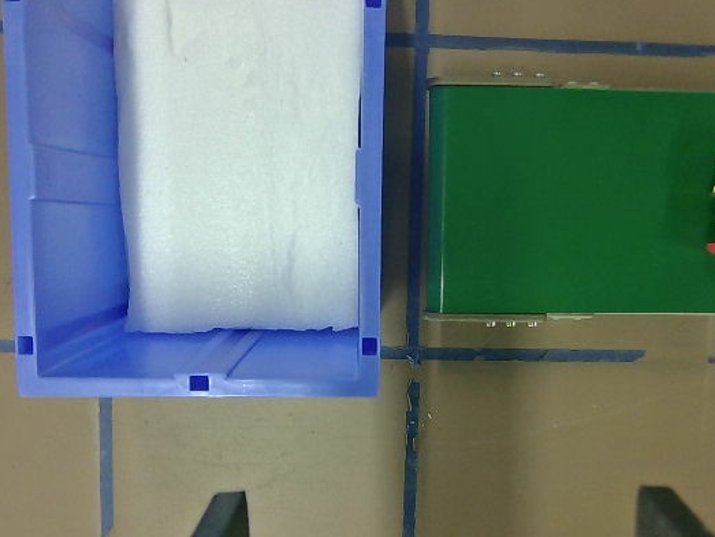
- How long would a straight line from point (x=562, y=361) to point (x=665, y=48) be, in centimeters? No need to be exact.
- 25 centimeters
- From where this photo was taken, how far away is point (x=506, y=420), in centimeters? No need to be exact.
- Approximately 50 centimeters.
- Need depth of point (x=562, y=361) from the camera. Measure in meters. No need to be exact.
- It's roughly 0.50 meters from the lens.
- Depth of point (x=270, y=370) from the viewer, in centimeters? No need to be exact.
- Approximately 38 centimeters.
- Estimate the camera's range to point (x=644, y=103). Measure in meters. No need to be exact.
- Somewhere near 0.41 meters.
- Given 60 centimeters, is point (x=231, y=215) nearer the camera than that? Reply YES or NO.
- YES.
